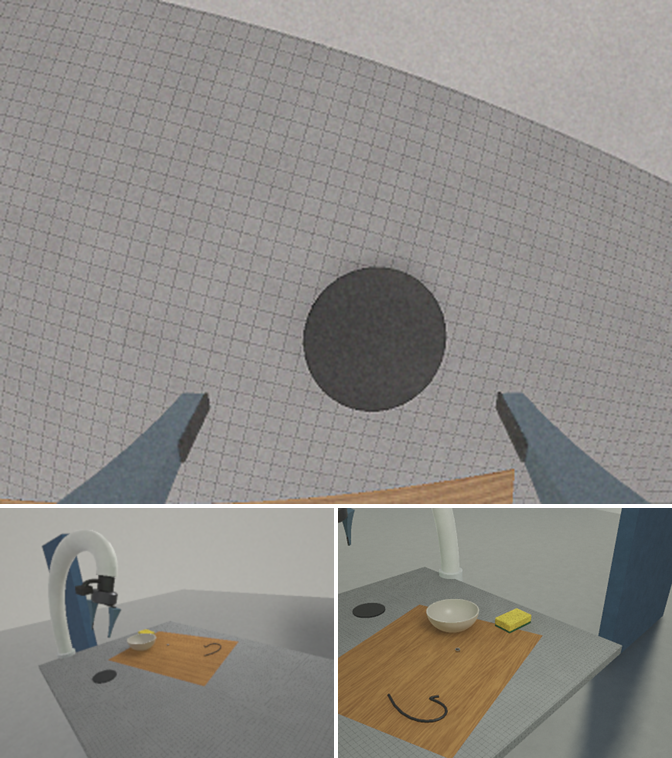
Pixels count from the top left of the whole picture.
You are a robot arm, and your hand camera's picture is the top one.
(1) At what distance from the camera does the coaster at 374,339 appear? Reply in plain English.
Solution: The camera is separated from the coaster at 374,339 by 354mm.
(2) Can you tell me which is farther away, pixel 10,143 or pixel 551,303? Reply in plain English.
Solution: In terms of distance to the camera, between pixel 10,143 and pixel 551,303 the larger belongs to pixel 551,303.
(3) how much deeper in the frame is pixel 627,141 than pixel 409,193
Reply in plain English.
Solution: The range offset of pixel 627,141 beyond pixel 409,193 is 731mm.
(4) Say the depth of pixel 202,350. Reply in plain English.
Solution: The distance between the lens and pixel 202,350 is 338mm.
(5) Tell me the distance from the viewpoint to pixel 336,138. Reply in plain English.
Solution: The depth at pixel 336,138 is 352mm.
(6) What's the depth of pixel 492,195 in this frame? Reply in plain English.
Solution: From the viewpoint of this photo, pixel 492,195 is 373mm away.
